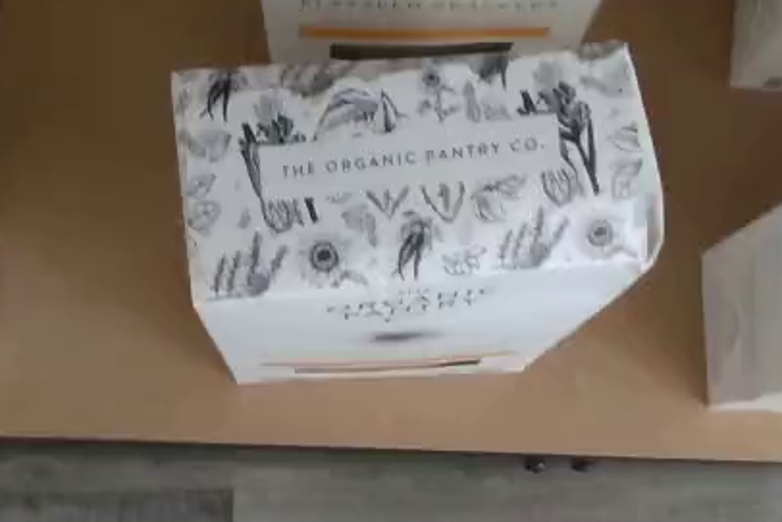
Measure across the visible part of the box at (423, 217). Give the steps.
Actual size: about 12.2 cm
Edges: (187, 231), (662, 203)
Size in the image = sqrt((662 - 187)^2 + (231 - 203)^2) = 476 px
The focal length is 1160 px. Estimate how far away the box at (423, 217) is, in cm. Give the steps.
Depth = focal length * actual size / size in the image = 1160 * 12.2 / 476 = 29.7 cm
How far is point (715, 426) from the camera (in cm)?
47.3
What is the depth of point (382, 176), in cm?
29.9
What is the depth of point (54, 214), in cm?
49.3
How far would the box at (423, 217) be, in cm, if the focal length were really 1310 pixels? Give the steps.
Depth = focal length * actual size / size in the image = 1310 * 12.2 / 476 = 33.6 cm
